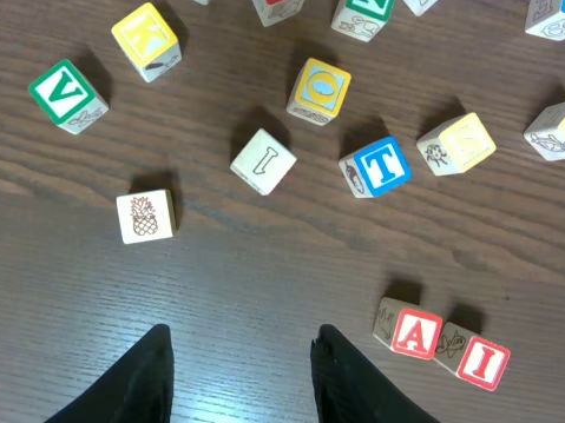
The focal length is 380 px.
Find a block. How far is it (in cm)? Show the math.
Position in the image: (144, 34)
Endpoints: (127, 57), (169, 27)
Span in pixels = √((169 - 127)² + (57 - 27)²) = 52 px
True span ≈ 3.2 cm
Depth = focal length · true span / span in pixels = 380 · 3.2 / 52 = 23.4 cm
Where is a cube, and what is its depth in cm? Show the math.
Position in the image: (63, 92)
Endpoints: (48, 114), (87, 82)
Span in pixels = √((87 - 48)² + (114 - 82)²) = 50 px
True span ≈ 3.0 cm
Depth = focal length · true span / span in pixels = 380 · 3.0 / 50 = 22.8 cm
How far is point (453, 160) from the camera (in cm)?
24.8
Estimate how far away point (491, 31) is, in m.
0.279
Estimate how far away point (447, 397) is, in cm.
28.2
